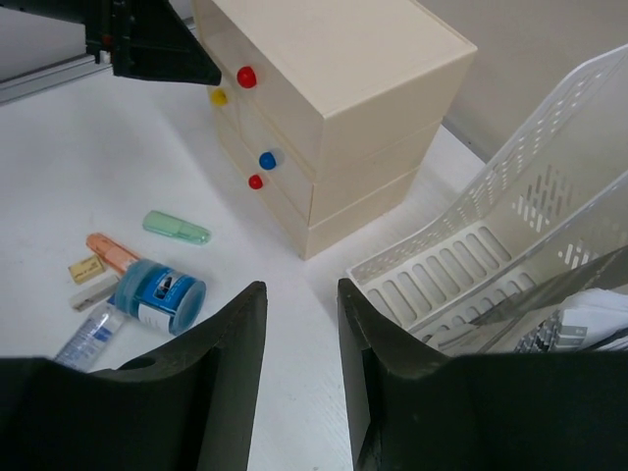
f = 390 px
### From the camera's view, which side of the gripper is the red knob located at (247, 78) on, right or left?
left

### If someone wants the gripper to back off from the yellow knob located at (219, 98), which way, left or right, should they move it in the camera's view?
right

